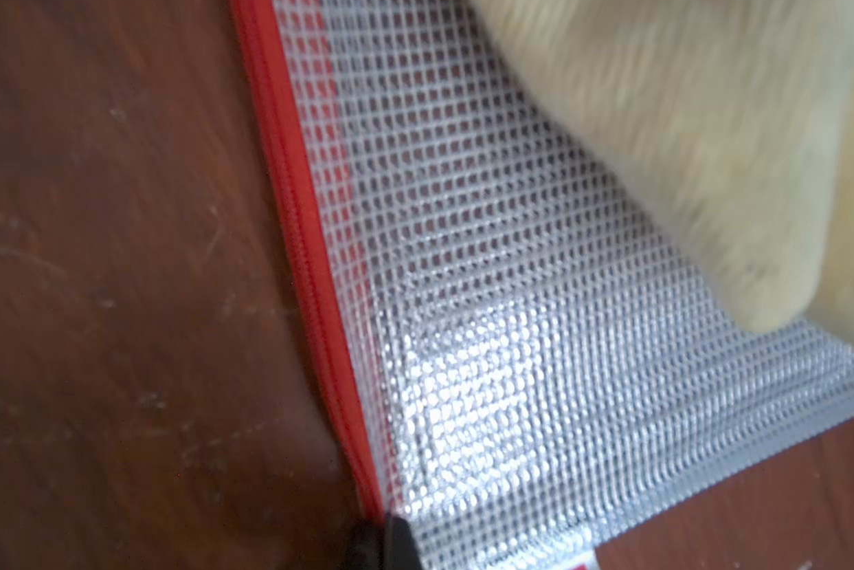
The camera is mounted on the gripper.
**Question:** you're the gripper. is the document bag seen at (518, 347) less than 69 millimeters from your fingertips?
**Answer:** yes

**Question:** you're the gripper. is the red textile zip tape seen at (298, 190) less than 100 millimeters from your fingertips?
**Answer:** yes

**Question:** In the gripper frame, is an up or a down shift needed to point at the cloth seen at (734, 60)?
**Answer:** up

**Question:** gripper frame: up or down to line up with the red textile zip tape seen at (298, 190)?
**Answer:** up

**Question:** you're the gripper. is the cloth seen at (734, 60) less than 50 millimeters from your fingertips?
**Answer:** no

